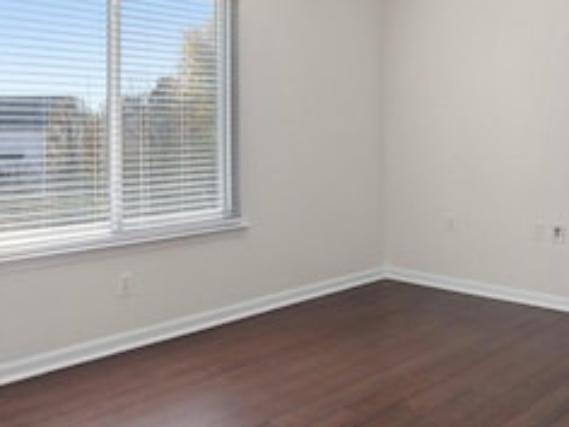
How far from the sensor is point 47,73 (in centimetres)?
337

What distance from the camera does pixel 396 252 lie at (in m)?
5.81

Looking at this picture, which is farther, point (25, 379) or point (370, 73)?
point (370, 73)

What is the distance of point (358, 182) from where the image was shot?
5.49m

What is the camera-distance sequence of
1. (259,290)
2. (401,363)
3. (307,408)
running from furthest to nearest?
(259,290), (401,363), (307,408)

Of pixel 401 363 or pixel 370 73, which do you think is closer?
pixel 401 363

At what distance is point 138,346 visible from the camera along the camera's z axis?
3883 mm

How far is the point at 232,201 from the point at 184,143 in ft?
1.82

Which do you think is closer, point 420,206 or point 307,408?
point 307,408

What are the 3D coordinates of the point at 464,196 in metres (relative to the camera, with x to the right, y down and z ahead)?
(1.37, -0.16, 5.35)

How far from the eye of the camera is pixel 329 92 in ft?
16.8

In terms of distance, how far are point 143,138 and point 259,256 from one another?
48.6 inches

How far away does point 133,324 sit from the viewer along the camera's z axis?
12.7 ft

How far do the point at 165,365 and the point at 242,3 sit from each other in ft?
7.79

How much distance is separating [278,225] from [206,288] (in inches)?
30.5

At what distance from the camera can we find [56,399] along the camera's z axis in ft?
10.3

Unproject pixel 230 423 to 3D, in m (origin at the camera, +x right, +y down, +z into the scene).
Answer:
(-0.25, 0.89, 2.97)

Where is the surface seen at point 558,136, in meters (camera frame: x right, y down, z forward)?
(1.89, -0.56, 4.84)

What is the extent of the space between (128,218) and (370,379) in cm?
161

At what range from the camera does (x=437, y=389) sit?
135 inches

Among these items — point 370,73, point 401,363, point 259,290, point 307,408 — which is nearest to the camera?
point 307,408

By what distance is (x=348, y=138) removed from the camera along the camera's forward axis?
17.6ft

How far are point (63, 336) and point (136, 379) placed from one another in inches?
18.8
